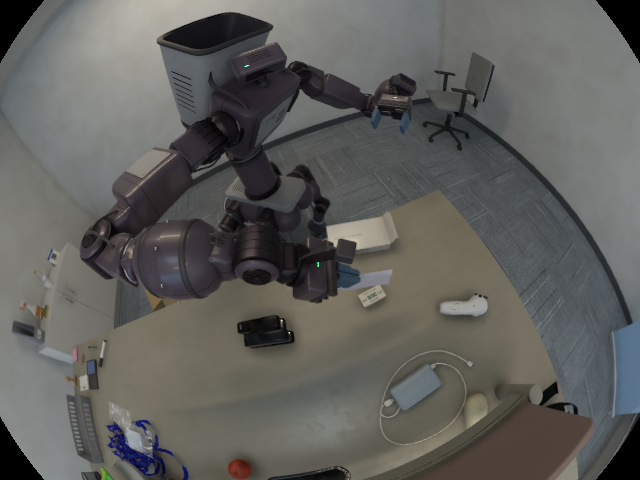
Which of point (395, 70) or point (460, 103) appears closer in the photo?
point (460, 103)

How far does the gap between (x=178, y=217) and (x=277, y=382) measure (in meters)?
2.176

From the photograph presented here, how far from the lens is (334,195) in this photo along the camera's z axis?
1739 mm

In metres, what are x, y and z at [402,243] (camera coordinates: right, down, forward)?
(0.232, 0.010, 0.591)

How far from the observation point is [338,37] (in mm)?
1500

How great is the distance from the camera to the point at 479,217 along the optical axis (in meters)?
1.391

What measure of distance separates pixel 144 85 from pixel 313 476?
103.81 inches

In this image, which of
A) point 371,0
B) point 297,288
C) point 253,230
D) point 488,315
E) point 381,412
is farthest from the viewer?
point 371,0

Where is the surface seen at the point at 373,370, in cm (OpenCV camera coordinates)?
(12.3, 30.0, 43.5)

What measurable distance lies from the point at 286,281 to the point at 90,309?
2.254m

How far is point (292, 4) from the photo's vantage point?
1.115 metres

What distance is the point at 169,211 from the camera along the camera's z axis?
2.108 m

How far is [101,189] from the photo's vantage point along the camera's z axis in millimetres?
1624

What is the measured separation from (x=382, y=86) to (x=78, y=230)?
324.5cm

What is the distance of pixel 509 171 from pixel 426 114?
1254 mm

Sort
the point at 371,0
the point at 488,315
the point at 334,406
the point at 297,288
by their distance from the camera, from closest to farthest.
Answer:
the point at 297,288
the point at 334,406
the point at 488,315
the point at 371,0

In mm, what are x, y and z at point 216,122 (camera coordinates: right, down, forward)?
(-272, -308, 477)

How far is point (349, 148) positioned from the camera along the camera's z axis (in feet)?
6.701

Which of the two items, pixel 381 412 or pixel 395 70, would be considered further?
pixel 395 70

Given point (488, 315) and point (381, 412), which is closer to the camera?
point (381, 412)

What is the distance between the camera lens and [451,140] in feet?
6.259

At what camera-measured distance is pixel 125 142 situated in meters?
1.457

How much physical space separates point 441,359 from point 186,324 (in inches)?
28.50
